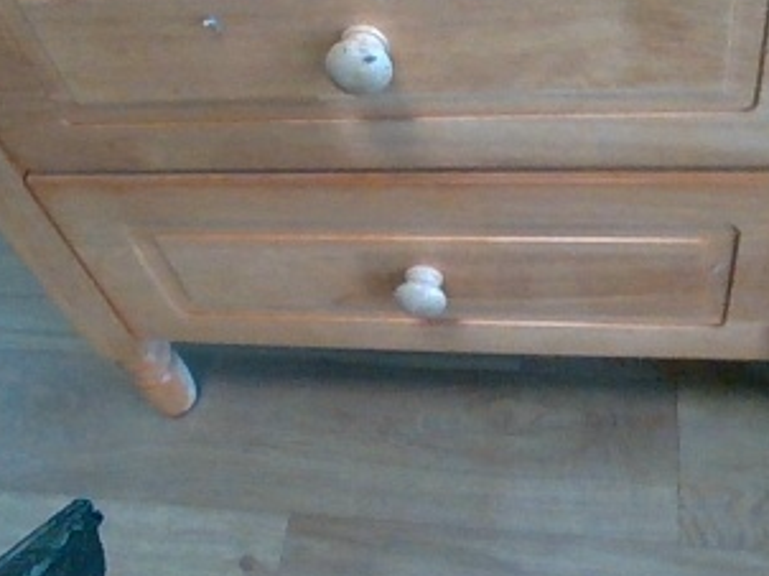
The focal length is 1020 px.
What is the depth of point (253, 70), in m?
0.402
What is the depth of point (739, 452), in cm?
61.3
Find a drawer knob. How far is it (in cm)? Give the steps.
Position in the image: (357, 62)
Opposite edges: (359, 26), (359, 93)
Apparent size = 93 - 26 = 67 px
Actual size ≈ 2.4 cm
Distance = focal length · actual size / apparent size = 1020 · 2.4 / 67 = 36.5 cm
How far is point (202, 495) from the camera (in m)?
0.658
